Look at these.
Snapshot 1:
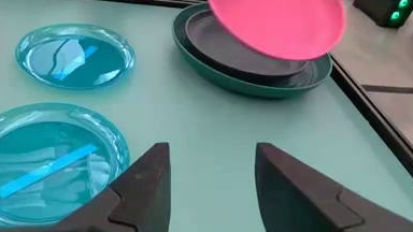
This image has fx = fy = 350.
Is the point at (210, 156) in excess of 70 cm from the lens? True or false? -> False
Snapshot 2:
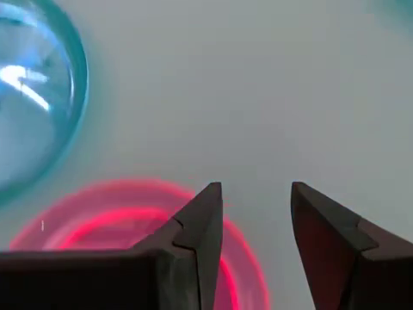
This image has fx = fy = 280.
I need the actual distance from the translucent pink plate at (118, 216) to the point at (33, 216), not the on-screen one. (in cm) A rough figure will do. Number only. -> 6
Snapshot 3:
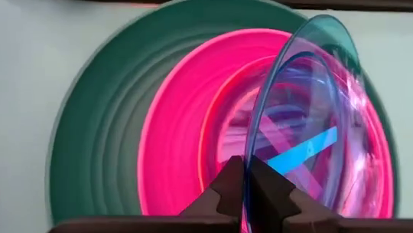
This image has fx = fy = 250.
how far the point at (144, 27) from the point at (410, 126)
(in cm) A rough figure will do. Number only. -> 28
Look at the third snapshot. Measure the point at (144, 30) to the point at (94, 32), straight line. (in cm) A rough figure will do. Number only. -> 4
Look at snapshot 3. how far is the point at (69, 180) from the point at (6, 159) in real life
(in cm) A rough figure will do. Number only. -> 5
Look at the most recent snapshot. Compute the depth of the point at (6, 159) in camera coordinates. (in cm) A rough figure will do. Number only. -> 17
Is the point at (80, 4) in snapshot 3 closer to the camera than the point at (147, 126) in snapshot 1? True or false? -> True
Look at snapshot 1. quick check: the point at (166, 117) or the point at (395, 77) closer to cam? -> point at (166, 117)
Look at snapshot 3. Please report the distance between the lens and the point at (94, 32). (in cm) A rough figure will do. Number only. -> 20
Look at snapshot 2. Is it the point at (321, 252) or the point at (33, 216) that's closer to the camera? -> point at (321, 252)
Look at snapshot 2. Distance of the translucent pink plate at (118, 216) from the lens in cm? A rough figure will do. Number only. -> 19
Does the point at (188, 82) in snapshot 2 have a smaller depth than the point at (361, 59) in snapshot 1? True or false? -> True
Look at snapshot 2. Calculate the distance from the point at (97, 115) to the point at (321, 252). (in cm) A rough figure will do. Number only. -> 17
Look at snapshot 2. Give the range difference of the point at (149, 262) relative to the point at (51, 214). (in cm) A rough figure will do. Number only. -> -15
